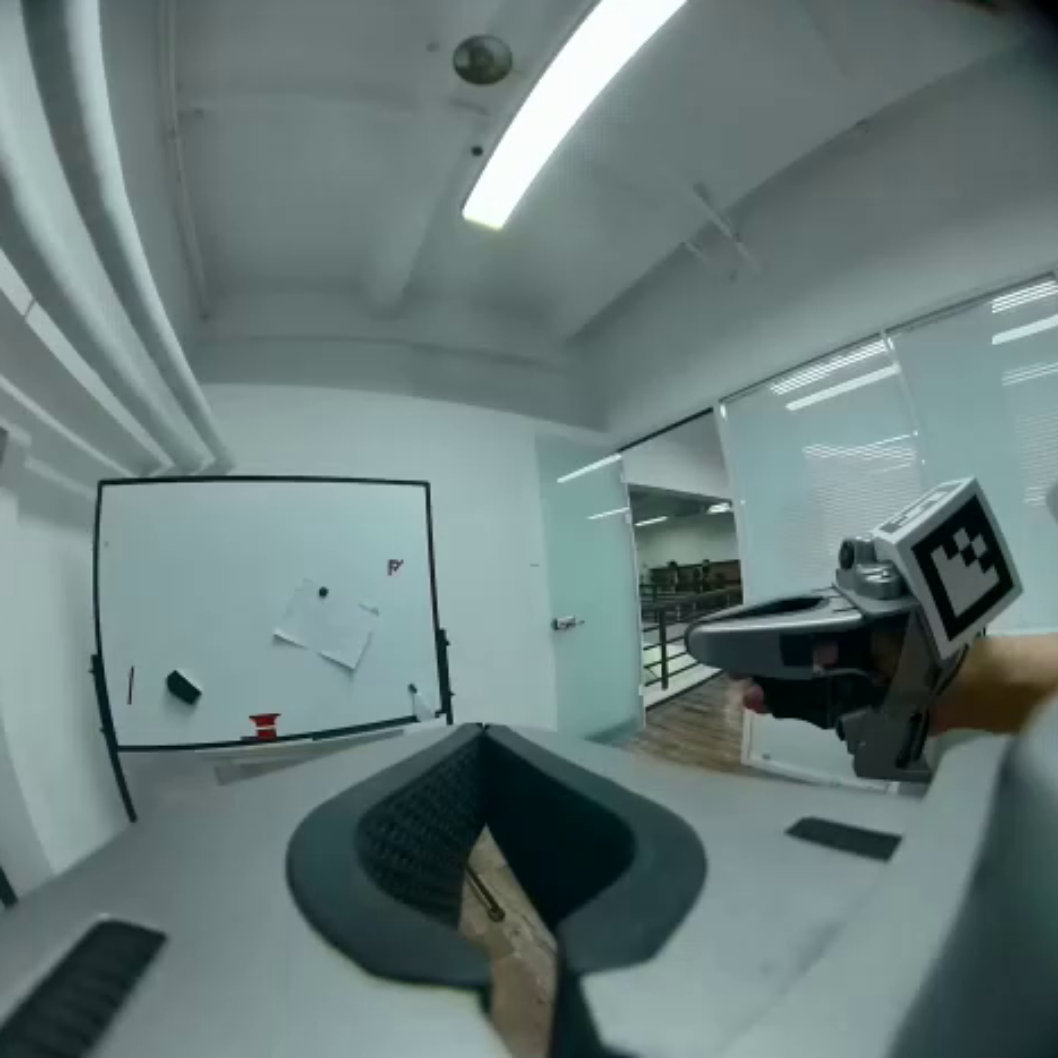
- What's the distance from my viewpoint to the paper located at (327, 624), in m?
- Depth: 1.082 m.
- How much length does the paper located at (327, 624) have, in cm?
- 29.7 cm.
